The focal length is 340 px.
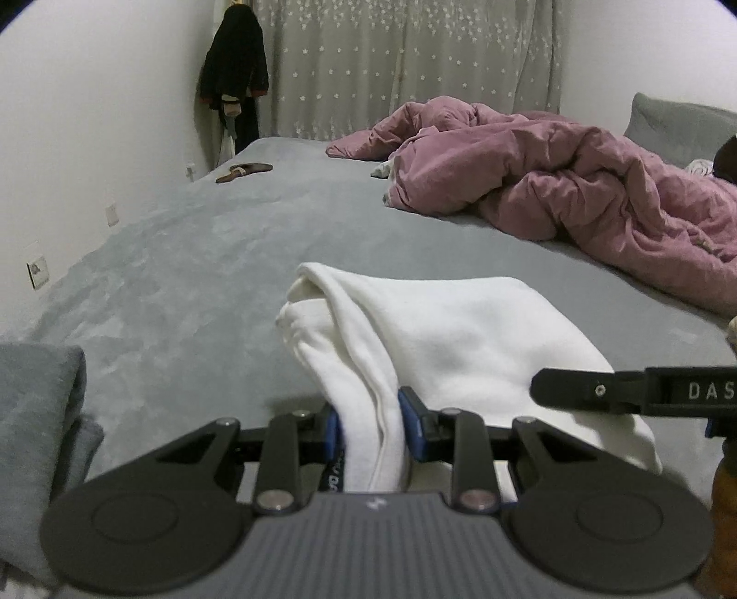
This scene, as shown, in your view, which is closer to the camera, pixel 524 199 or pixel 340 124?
pixel 524 199

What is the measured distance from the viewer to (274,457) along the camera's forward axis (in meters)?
0.075

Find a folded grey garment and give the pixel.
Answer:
[37, 429]

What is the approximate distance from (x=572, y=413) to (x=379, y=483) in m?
0.101

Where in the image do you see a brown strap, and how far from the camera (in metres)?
(244, 172), 0.832 metres

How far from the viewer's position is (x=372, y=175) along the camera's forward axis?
0.865 m

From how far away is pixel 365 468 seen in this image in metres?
0.118

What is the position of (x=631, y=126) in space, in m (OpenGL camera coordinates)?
(1.569, 1.174, -1.421)

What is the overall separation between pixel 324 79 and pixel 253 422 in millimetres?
2511

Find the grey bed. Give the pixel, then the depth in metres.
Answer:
[207, 240], 0.423 metres

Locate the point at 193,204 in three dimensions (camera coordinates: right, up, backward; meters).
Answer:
(-0.347, 0.212, -0.554)

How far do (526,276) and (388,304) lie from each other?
30.9 centimetres

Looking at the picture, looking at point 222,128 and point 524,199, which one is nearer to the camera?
point 524,199

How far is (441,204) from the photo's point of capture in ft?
1.880

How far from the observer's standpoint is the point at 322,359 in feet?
0.464

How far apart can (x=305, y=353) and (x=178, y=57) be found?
2.323 m

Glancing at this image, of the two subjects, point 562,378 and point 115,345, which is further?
point 115,345

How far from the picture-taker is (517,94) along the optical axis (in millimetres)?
2158

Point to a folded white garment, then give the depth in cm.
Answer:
[442, 323], 17.0 cm

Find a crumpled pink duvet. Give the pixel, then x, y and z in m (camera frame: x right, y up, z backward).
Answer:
(576,184), at (0.312, 0.206, -0.442)

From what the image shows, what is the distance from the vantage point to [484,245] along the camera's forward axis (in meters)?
0.482

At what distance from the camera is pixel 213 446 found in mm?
78
